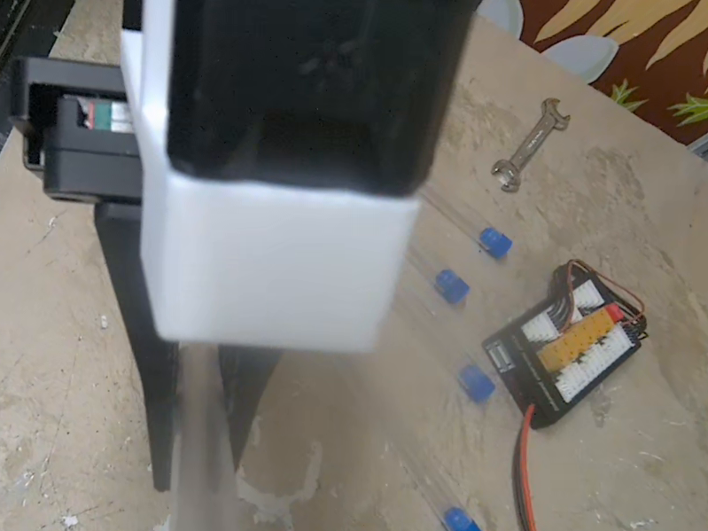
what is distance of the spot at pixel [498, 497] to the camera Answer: Roughly 407 mm.
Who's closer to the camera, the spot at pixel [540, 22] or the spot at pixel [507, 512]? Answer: That would be the spot at pixel [507, 512].
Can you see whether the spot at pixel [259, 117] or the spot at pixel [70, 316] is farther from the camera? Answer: It's the spot at pixel [70, 316].
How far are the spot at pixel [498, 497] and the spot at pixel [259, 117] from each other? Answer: It's about 389 mm.
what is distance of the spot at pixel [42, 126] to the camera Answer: Around 130 mm.
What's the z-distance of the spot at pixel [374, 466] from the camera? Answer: Depth: 362 mm.
